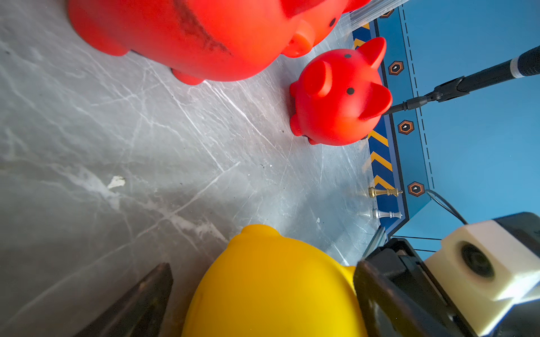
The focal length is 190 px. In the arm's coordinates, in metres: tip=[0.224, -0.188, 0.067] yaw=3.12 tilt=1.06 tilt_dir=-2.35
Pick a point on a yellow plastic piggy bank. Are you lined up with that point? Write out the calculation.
Yellow plastic piggy bank: pixel (274, 288)
Going straight down, the gripper lands at: (264, 272)
Gap right in the picture ≈ -0.009 m (measured in the arm's xy plane; from this camera angle, the point appears right of the landing spot)
Gap up in the picture ≈ -0.001 m
Picture right, in the arm's axes = (cos(yaw), sin(yaw)) = (cos(3.12), sin(3.12)) = (-1.000, 0.022)
Picture up, in the arm's axes = (-sin(yaw), cos(yaw)) = (-0.022, -1.000)
Move = gap right × picture right + gap up × picture up = -0.009 × (-1.000, 0.022) + (-0.001) × (-0.022, -1.000) = (0.009, 0.001) m
Target = tip + move = (0.224, -0.188) + (0.009, 0.001) = (0.233, -0.187) m
Length of the move = √(0.009² + 0.001²) = 0.009 m
Lined up (within 0.02 m)? 0.009 < 0.02, so yes
